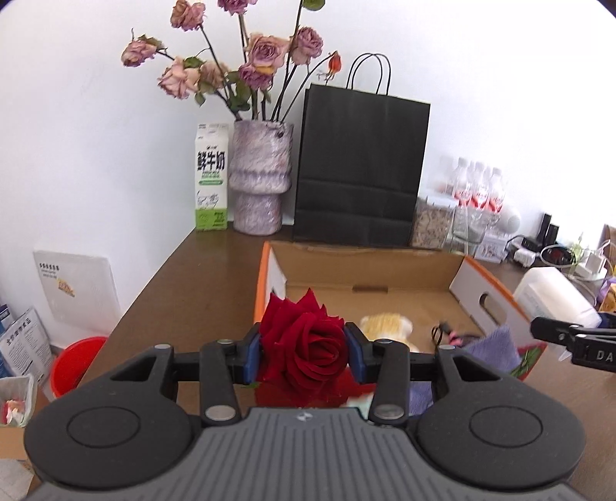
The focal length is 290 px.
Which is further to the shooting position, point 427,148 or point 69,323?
point 69,323

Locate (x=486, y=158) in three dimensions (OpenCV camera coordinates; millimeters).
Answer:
(492, -271, 637)

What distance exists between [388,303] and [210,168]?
43.4 centimetres

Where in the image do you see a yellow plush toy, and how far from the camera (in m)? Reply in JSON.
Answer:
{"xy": [387, 326], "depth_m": 0.274}

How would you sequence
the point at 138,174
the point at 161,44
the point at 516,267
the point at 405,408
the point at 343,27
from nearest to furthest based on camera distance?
the point at 405,408, the point at 161,44, the point at 343,27, the point at 516,267, the point at 138,174

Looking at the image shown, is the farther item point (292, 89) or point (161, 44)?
point (292, 89)

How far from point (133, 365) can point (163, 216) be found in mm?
710

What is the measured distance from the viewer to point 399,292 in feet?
1.450

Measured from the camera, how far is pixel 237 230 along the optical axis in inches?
24.56

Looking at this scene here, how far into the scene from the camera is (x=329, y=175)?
0.560m

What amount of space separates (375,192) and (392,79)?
292 millimetres

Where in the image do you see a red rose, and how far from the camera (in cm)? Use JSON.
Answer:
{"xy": [304, 347], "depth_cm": 12.5}

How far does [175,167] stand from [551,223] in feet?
3.751

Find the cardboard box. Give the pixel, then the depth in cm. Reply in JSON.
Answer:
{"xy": [370, 266], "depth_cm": 42.5}

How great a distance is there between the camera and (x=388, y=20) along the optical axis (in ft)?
1.623

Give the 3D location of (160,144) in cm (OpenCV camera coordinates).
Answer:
(-36.3, -28.3, 61.7)

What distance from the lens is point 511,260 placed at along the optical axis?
0.628 m

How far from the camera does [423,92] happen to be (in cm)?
57.3

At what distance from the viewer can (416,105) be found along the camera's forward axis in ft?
1.610

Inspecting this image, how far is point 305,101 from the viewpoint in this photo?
514mm
